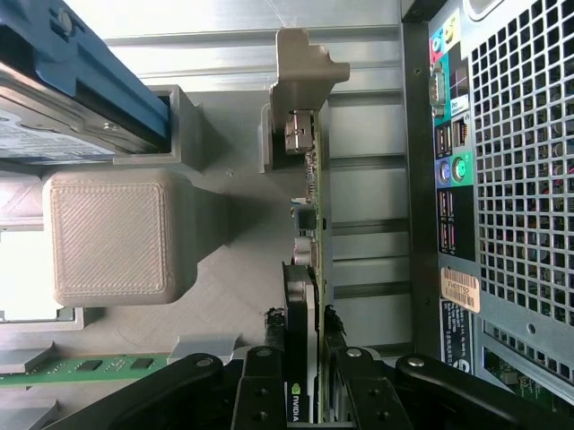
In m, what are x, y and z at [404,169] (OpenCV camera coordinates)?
(0.074, -0.031, 0.220)

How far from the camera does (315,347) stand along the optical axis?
0.135 m

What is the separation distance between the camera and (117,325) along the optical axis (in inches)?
8.35

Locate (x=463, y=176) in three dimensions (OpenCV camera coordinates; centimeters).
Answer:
(8.8, -2.1, 17.5)

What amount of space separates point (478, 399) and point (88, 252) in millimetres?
93

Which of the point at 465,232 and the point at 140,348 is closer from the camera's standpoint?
the point at 465,232

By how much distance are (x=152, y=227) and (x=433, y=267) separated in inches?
6.96

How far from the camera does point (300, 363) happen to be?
0.137 m

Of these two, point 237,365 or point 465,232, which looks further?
point 465,232

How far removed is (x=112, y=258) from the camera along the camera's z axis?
72 mm

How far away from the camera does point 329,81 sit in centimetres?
9.5

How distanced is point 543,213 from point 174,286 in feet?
0.418

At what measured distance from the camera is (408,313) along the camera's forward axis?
0.729ft

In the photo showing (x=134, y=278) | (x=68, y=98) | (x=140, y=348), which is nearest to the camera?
(x=134, y=278)

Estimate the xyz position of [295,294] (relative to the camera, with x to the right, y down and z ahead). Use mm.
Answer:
(4, 29, 138)

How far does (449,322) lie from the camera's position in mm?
207

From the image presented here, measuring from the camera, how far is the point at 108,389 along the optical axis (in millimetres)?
213

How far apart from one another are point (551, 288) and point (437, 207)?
0.085m

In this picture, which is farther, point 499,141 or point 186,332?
point 186,332

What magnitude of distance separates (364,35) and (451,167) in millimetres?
100

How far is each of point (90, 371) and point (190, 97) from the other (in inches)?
6.55

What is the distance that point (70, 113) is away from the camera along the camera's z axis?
0.106 meters

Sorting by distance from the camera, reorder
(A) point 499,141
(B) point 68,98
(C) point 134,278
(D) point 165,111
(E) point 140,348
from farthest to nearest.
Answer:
(E) point 140,348
(D) point 165,111
(A) point 499,141
(B) point 68,98
(C) point 134,278
